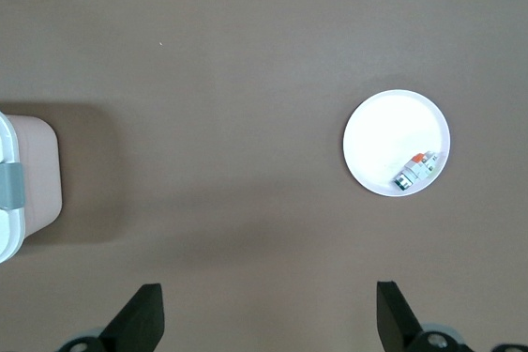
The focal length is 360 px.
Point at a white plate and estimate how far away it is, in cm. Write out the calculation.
Position in the image: (397, 125)
Edges: (343, 143), (449, 143)
Size in the image = 449 - 343 = 106 px
Real size ≈ 18.3 cm
Distance from the camera = focal length · real size / size in the image = 360 · 18.3 / 106 = 62.2 cm
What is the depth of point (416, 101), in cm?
62.6
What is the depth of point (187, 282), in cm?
66.7
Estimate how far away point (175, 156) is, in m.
0.64
